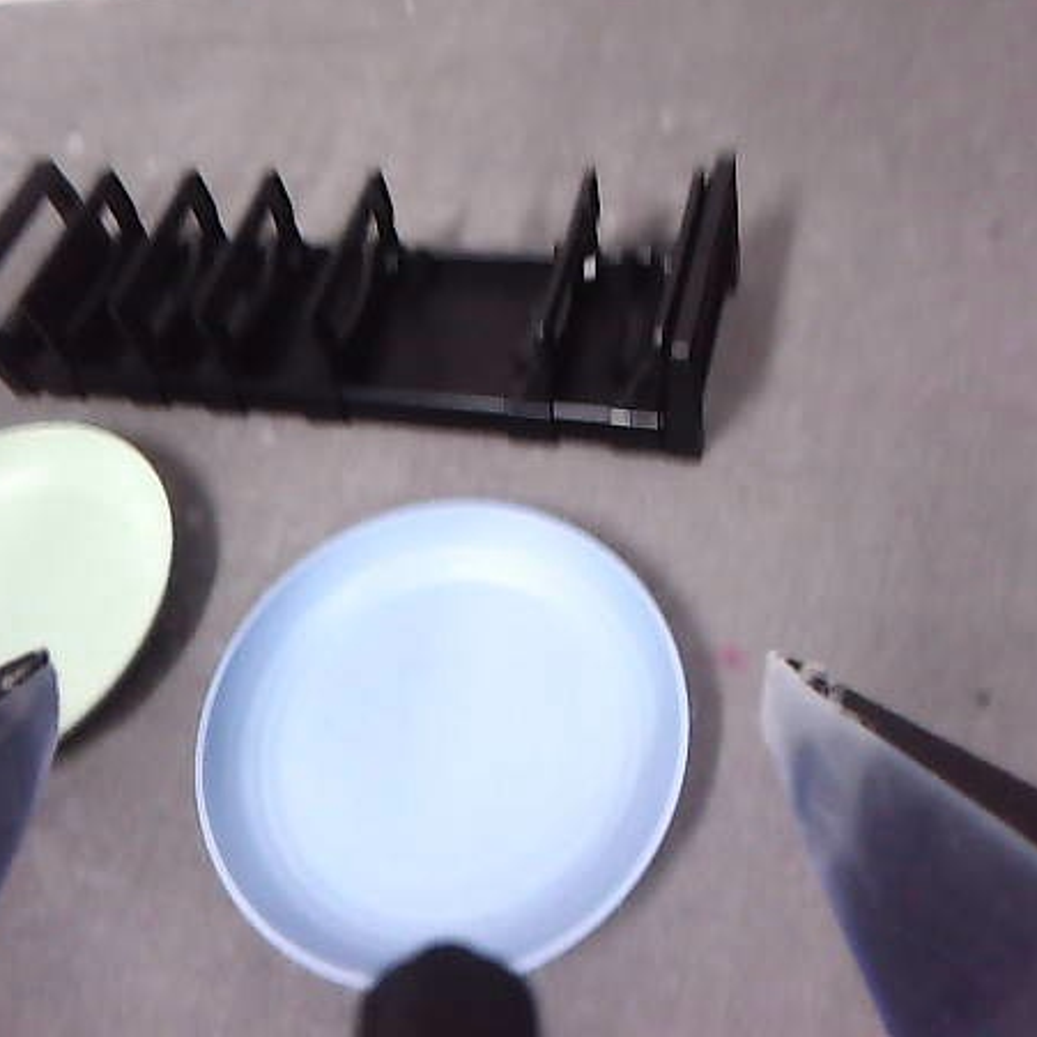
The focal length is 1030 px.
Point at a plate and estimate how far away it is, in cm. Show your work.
Position in the image: (444, 736)
Edge pixels: (199, 764), (686, 717)
Span in pixels = √((686 - 199)² + (764 - 717)²) = 489 px
Real span ≈ 19.7 cm
Depth = focal length × real span / span in pixels = 1030 × 19.7 / 489 = 41.5 cm
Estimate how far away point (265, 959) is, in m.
0.399
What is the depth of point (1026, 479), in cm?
42.8
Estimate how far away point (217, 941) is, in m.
0.408
